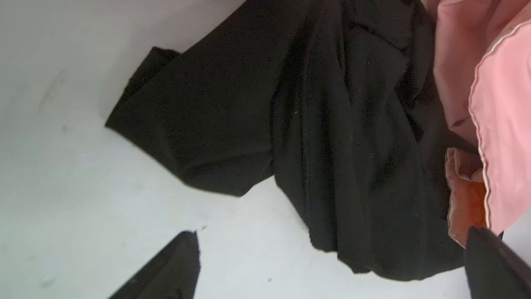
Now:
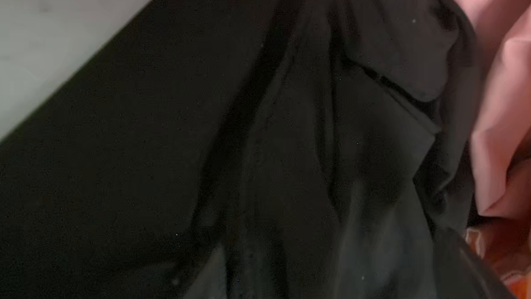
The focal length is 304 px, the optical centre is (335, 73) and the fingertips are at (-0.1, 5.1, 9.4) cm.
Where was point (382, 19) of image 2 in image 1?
[369, 1]
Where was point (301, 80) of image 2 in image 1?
[329, 31]
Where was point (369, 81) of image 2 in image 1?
[365, 33]
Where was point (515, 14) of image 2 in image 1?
out of view
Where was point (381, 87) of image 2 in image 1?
[372, 36]
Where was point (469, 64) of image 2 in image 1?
[422, 24]
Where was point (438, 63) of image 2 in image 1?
[405, 25]
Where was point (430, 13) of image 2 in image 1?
out of view
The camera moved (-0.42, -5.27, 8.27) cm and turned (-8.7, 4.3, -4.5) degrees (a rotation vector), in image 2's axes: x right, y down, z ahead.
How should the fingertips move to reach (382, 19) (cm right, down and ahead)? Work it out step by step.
Match in image 1: (369, 1)
Lens distortion: small, but non-square pixels can throw off triangulation
Depth ≈ 9.9 cm
Right of the camera ≈ 1.5 cm
Down from the camera ≈ -1.6 cm
Offset = (right, down, depth) − fingertips = (1.5, -1.6, 9.9) − (-0.1, 5.1, 9.4) = (1.6, -6.7, 0.5) cm
Would the fingertips close on that exact spot? no
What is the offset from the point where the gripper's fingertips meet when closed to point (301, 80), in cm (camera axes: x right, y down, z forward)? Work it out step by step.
Match in image 1: (329, 31)
Lens distortion: small
Corrected for the turn = (329, 31) rotated by (8.7, -4.3, 4.5) degrees = (311, -19)
Disparity in y = -19 − 80 = -99 px
Pixels from centre = -19 − 73 = -92 px
Depth = (focal length × move down − pixels from centre × move ahead) ÷ disparity = (304 × (-5.27) − (-92) × 8.27) ÷ (-99) = (-1602.08 − (-760.84)) ÷ (-99) = -841.24 ÷ (-99) = 8.5 cm
Right of the camera = (x − centre x) × depth ÷ focal length = (301 − 335) × 8.5 ÷ 304 = -1.0 cm
Down from the camera = (y − centre y) × depth ÷ focal length = (80 − 73) × 8.5 ÷ 304 = 0.2 cm
Offset = (right, down, depth) − fingertips = (-1.0, 0.2, 8.5) − (-0.1, 5.1, 9.4) = (-0.9, -4.9, -0.9) cm
Would the fingertips close on that exact spot? no
